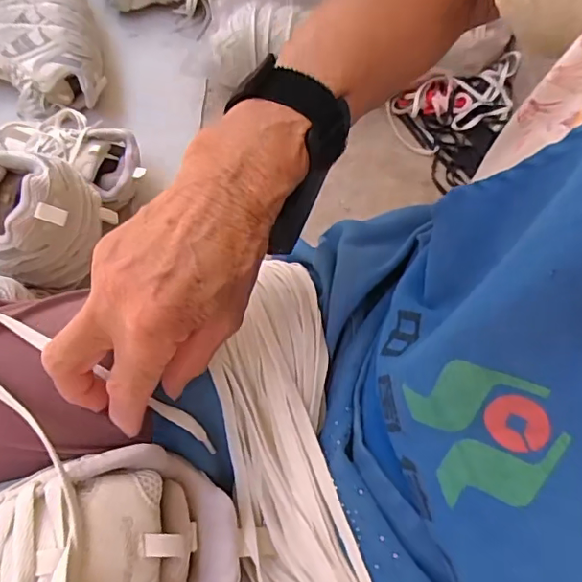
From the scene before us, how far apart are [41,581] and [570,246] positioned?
252mm

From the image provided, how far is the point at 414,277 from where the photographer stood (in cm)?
31.1

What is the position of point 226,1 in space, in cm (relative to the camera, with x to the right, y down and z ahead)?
(-11.5, -50.8, 95.2)

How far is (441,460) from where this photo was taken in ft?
0.832

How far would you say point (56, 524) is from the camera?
237 mm

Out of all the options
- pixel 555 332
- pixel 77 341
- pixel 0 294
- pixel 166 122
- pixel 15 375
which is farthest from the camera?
pixel 166 122

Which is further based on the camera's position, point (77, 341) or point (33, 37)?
point (33, 37)

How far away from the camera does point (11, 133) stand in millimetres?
777

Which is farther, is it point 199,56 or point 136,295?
point 199,56

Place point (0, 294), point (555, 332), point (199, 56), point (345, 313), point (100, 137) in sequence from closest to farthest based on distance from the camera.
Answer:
point (555, 332) → point (345, 313) → point (0, 294) → point (100, 137) → point (199, 56)

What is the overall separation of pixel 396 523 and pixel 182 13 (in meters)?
1.062

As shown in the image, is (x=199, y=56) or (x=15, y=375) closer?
(x=15, y=375)

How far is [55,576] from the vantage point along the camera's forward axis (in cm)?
22.0

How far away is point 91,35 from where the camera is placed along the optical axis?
34.40 inches

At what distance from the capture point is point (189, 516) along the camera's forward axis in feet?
0.999

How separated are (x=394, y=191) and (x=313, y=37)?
0.650 meters

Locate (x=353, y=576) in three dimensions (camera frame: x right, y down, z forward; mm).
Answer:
(31, 145, 271)

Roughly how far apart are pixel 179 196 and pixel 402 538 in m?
0.199

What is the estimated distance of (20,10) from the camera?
874mm

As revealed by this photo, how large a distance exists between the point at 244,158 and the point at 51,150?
0.603 meters

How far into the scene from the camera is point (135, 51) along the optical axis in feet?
3.434

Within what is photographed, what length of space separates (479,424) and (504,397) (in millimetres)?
18

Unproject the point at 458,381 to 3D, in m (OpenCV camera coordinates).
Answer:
(0.073, 0.040, 0.240)
